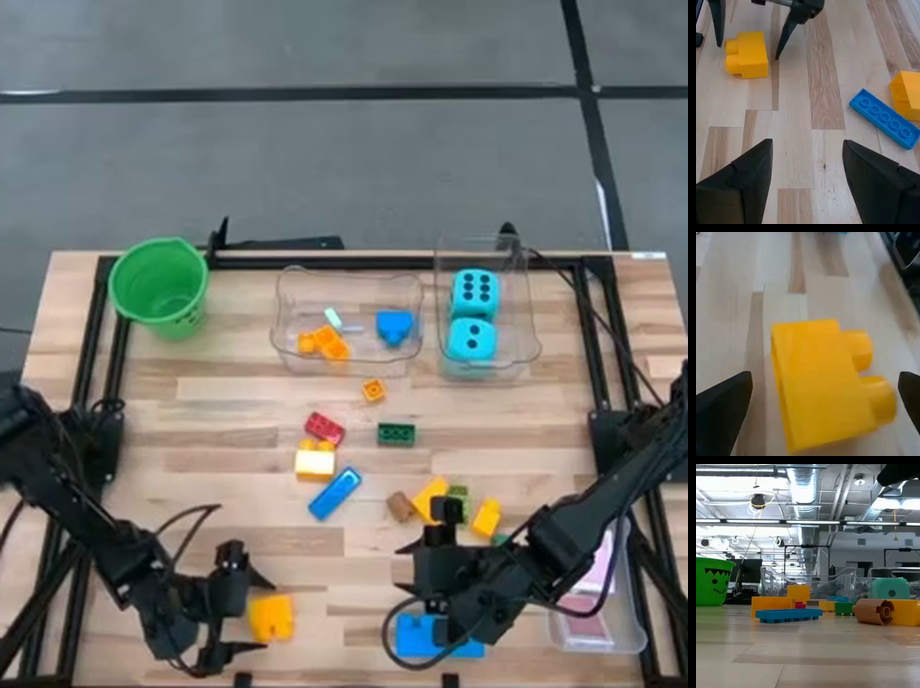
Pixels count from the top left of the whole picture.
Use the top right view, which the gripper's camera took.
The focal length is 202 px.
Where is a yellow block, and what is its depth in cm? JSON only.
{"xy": [914, 93], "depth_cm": 27.2}
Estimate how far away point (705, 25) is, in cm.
34.4
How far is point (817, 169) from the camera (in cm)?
24.1
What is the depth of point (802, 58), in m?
0.326
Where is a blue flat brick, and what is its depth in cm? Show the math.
Position in the image: (886, 118)
Edges: (855, 96), (916, 142)
Apparent span = √((916 - 855)² + (142 - 96)²) = 76 px
Real span ≈ 9.9 cm
Depth = focal length × real span / apparent span = 202 × 9.9 / 76 = 26.3 cm
